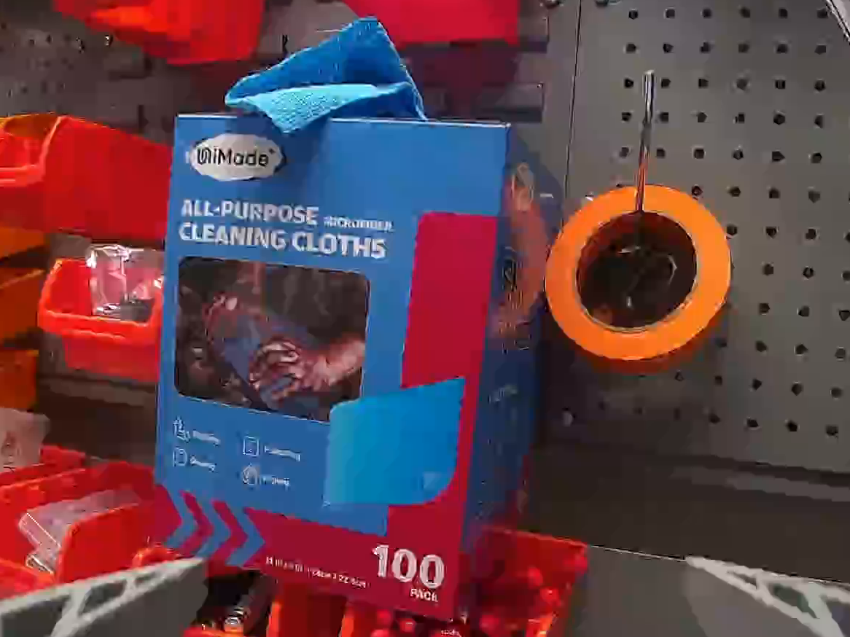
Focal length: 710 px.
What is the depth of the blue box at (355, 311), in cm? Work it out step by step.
Actual span: about 23.2 cm
Edges: (332, 589), (371, 120)
Span in the image = sqrt((371 - 332)^2 + (589 - 120)^2) = 471 px
Distance from the camera = focal length * actual span / span in the image = 710 * 23.2 / 471 = 35.0 cm
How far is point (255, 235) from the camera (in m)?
0.35
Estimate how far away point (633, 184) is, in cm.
48.2
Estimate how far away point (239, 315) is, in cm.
35.8
